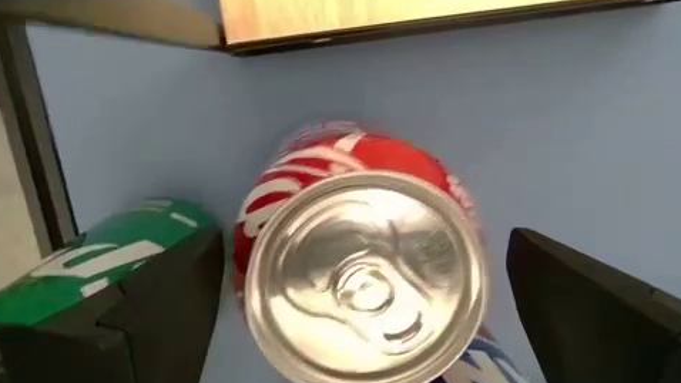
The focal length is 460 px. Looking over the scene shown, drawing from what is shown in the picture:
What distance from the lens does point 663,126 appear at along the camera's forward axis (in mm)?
214

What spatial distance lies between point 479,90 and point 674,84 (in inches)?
3.56

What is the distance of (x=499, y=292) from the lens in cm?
22.5

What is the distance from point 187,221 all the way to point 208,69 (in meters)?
0.067

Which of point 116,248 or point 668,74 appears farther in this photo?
point 668,74

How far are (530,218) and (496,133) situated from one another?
1.70 inches

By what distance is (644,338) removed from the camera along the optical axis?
6.8cm

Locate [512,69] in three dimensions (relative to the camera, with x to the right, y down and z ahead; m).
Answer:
(0.077, -0.055, 0.206)

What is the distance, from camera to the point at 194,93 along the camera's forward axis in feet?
0.652

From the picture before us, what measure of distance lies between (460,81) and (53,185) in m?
0.188

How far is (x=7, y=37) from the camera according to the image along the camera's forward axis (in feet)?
0.614

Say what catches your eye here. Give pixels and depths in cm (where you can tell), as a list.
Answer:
- green can (117, 261)
- red can (356, 274): 9.6 cm

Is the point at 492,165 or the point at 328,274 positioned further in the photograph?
the point at 492,165

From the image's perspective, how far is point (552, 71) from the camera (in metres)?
0.207

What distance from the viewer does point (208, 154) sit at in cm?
20.5

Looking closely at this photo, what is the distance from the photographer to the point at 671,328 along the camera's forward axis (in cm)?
6.4

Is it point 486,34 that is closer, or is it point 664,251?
point 486,34

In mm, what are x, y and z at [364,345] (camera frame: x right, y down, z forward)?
(5, 32, 98)
